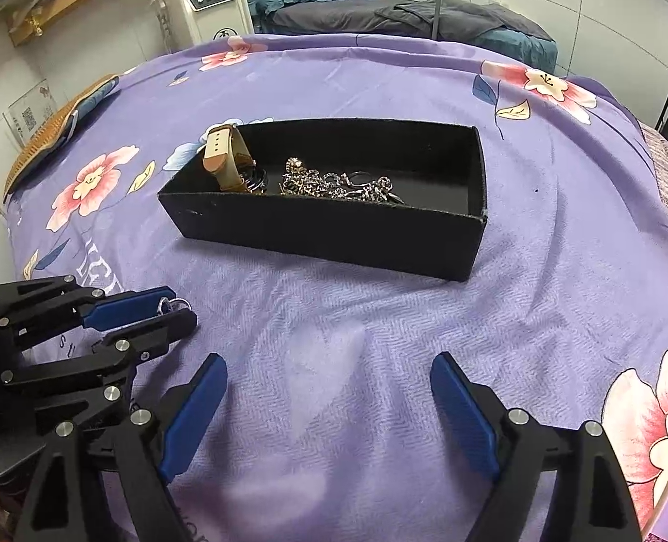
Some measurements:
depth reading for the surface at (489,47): 22.3 inches
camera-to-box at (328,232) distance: 5.8 inches
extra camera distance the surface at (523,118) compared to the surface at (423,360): 4.3 inches
